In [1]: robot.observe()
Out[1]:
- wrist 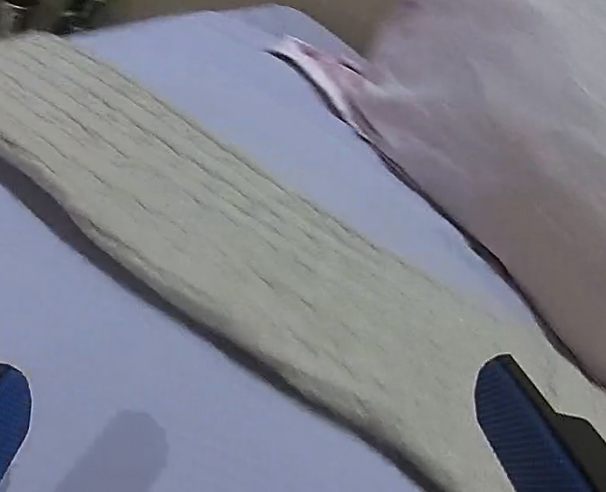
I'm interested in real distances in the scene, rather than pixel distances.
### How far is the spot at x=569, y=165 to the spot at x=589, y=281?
0.083 m

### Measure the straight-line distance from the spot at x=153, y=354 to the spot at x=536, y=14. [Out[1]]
0.330 m

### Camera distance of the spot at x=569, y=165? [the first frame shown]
0.324 m

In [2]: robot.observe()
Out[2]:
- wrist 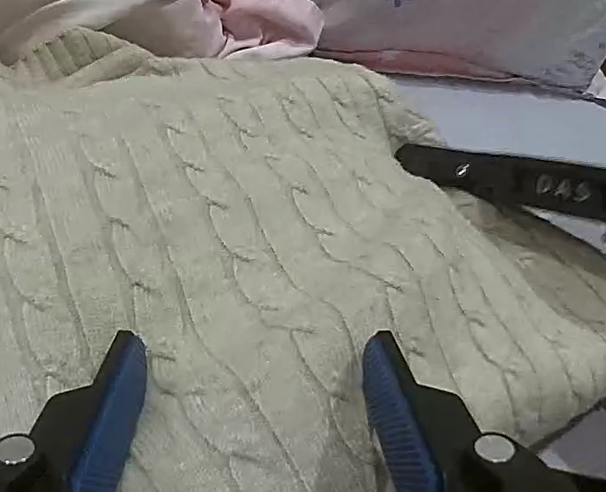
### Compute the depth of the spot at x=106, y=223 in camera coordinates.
0.145 m

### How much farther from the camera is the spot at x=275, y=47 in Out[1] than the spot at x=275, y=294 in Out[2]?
0.250 m

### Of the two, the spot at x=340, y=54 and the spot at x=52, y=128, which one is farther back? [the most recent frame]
the spot at x=340, y=54

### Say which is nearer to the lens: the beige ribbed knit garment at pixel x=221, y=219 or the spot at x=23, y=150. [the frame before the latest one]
the spot at x=23, y=150

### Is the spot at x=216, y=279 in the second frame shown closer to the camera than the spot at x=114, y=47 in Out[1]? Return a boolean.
true

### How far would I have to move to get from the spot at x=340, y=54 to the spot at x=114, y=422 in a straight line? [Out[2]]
0.295 m

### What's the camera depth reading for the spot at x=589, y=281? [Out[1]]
0.338 m

